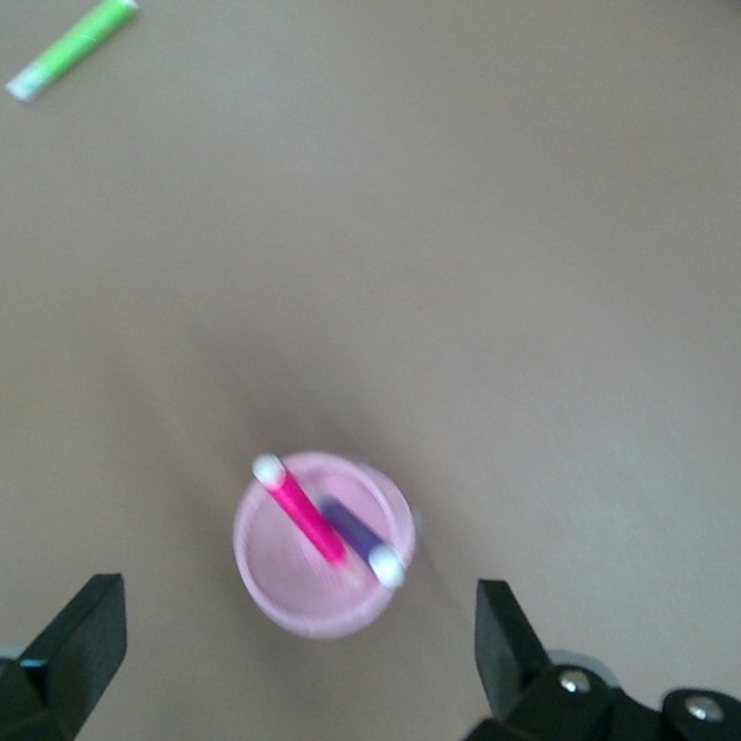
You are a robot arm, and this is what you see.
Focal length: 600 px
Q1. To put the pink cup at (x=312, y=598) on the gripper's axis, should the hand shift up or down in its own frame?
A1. down

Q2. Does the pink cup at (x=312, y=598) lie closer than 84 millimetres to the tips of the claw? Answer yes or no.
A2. no

